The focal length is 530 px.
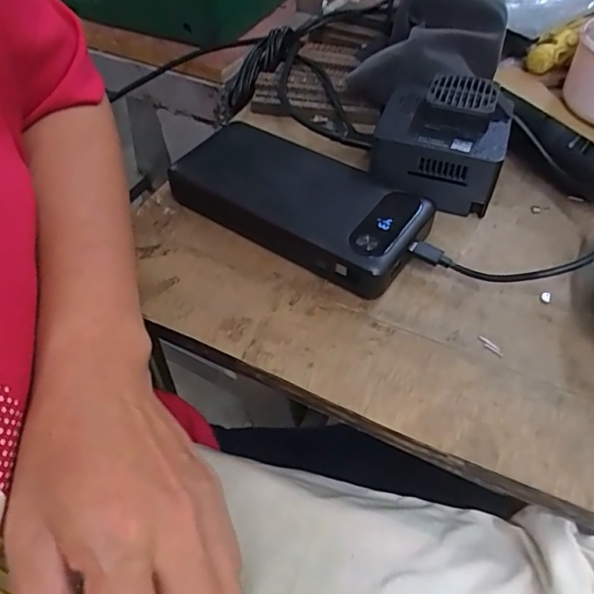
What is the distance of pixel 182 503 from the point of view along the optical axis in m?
0.188

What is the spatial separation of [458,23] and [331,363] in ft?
0.867

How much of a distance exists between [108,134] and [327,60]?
229 mm

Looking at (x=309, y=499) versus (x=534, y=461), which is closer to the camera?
(x=534, y=461)

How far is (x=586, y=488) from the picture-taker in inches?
8.92

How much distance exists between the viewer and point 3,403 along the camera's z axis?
18.9 cm

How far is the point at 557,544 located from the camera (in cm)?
22.7

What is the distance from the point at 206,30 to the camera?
53.0 centimetres

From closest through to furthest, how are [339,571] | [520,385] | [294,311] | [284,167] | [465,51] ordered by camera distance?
[339,571] < [520,385] < [294,311] < [284,167] < [465,51]

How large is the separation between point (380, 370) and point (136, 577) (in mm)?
141

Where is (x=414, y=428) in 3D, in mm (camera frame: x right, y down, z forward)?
(53, 59, 243)

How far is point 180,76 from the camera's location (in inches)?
21.48

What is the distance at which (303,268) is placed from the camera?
30.4 centimetres

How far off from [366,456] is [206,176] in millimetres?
192

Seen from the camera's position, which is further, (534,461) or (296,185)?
(296,185)

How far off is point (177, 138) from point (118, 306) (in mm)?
429

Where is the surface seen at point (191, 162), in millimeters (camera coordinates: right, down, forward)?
(-68, -87, 332)

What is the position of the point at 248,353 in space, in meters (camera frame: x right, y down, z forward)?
(-0.025, 0.028, 0.268)

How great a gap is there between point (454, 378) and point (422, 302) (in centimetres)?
4.9

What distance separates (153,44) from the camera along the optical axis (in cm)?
55.3

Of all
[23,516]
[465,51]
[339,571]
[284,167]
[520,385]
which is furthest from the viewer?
[465,51]

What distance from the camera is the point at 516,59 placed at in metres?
0.441

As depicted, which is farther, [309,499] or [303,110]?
[303,110]
